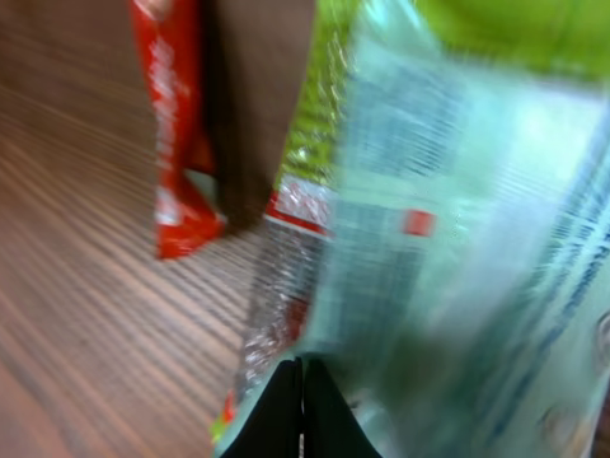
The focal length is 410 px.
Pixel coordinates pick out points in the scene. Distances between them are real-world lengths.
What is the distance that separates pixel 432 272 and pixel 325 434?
68 millimetres

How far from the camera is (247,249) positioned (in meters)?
0.153

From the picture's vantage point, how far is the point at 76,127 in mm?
190

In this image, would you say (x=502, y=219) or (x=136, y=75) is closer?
(x=502, y=219)

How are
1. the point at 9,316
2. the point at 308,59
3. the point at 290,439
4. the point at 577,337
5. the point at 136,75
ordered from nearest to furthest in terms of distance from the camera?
the point at 290,439 → the point at 577,337 → the point at 308,59 → the point at 136,75 → the point at 9,316

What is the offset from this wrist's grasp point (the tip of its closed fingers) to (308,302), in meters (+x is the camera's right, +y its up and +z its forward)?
(0.002, 0.010, 0.046)

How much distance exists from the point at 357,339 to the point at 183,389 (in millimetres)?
89

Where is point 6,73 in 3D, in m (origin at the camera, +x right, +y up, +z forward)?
(-0.155, 0.081, 0.211)

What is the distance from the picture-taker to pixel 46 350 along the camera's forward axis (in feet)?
0.704

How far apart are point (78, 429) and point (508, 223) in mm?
222

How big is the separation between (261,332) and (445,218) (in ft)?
0.259

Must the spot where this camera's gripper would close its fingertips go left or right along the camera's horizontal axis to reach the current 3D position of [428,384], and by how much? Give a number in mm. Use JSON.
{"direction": "right", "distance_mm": 37}

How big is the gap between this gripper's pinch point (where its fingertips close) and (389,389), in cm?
4.1

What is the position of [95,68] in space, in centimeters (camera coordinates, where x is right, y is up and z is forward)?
(-9.3, 7.1, 18.1)

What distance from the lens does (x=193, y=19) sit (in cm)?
14.4

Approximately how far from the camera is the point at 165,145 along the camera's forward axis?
0.447 ft

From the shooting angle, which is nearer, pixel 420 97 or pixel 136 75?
pixel 420 97

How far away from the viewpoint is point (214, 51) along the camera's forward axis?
153 millimetres

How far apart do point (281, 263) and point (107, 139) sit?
3.98 inches

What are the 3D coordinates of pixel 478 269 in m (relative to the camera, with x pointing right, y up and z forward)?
(0.047, -0.011, 0.112)

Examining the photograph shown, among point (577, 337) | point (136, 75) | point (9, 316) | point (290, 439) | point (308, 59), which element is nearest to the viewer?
point (290, 439)

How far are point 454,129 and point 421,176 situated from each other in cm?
1.5

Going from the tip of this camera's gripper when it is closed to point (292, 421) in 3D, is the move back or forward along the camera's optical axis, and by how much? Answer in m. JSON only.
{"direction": "back", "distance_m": 0.026}

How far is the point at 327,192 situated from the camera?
0.132 metres

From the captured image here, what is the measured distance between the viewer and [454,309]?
0.116 metres

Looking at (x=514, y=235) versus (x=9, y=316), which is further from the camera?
(x=9, y=316)

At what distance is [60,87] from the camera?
0.633 feet
